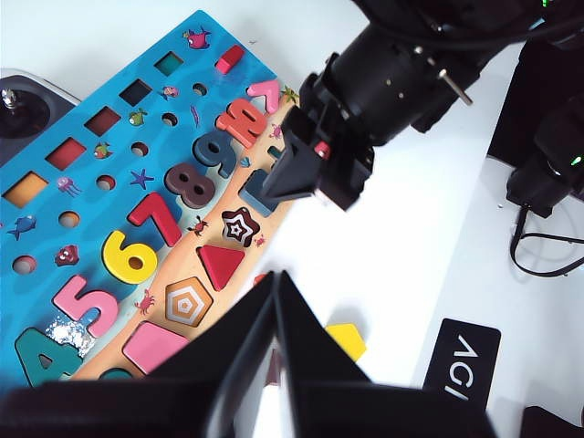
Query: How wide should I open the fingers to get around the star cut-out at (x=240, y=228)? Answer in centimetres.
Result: 3 centimetres
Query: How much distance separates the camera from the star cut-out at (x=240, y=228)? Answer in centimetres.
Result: 37 centimetres
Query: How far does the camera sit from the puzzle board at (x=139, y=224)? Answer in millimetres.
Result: 331 millimetres
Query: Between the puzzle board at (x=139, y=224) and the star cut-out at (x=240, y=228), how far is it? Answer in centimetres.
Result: 9 centimetres
